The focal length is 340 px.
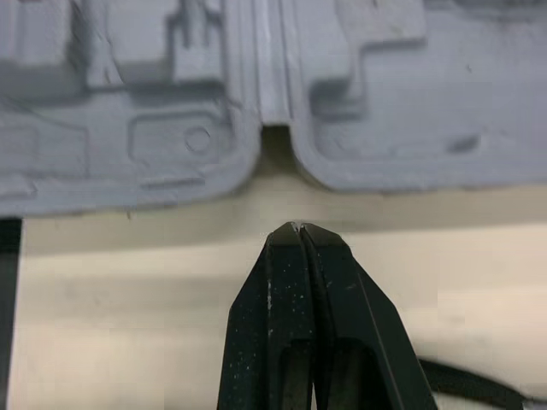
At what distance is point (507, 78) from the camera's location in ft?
0.365

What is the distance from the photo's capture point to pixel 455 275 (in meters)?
0.106

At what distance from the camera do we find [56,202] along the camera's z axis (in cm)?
9.4

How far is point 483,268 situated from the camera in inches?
4.21

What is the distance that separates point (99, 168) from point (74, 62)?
34mm

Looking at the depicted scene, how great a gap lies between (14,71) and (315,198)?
0.100 metres

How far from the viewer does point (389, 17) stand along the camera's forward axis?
0.364 ft

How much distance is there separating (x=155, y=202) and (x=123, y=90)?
3.8 centimetres

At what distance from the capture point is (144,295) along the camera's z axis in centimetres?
10.3

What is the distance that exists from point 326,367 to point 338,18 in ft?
0.345

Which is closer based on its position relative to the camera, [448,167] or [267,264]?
[267,264]

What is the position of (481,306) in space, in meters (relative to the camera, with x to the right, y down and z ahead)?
(0.066, 0.032, 0.106)

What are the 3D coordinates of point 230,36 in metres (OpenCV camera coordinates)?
(-0.013, -0.050, 0.098)

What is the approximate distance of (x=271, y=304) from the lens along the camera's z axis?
6.2 cm

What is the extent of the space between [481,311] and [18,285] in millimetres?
145

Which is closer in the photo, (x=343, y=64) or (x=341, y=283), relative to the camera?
(x=341, y=283)

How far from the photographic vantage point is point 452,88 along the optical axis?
0.111m

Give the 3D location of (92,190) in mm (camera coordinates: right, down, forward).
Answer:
(-52, -4, 94)

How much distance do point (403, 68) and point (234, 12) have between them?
0.057 metres

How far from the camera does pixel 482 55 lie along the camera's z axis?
0.112 m

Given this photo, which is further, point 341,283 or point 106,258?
point 106,258
